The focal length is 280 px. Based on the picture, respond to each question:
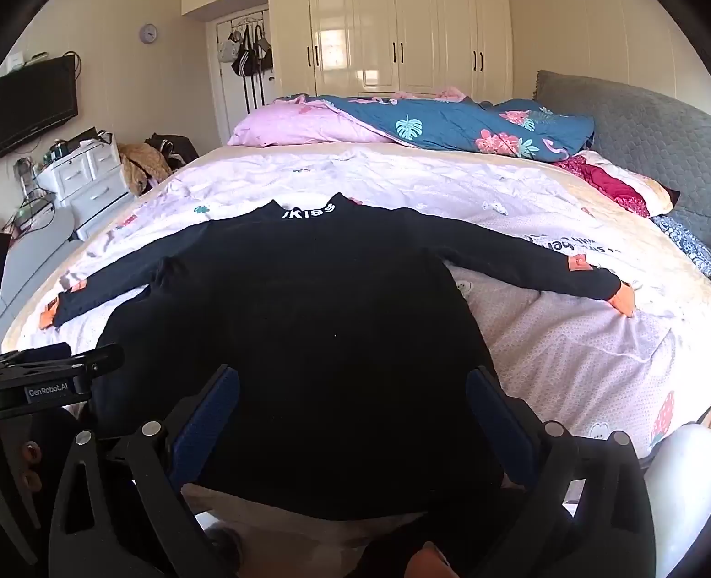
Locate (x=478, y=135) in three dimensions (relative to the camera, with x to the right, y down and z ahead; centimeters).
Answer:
(48.9, -60.9, 91.8)

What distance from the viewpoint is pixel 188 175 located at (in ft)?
2.393

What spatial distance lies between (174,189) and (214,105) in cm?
302.6

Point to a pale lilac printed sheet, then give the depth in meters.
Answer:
(561, 348), 0.211 meters

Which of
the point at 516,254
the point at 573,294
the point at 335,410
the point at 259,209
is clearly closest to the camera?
the point at 335,410

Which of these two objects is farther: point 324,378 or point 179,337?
point 179,337

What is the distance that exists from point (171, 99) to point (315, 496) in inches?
124.77

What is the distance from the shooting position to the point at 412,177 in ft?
2.052

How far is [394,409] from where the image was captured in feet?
0.613

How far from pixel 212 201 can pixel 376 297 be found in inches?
19.77

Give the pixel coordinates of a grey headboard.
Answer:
(653, 142)

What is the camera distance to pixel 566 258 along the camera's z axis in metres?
0.355

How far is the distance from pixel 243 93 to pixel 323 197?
10.816 feet

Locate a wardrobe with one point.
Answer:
[401, 46]

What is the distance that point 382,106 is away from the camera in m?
1.036

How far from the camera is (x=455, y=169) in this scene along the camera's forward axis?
2.142ft

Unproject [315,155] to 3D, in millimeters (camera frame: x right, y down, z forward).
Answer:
(-122, -405, 783)

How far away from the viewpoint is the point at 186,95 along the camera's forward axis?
2.054 metres

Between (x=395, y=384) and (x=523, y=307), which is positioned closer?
(x=395, y=384)

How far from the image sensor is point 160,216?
1.748 feet
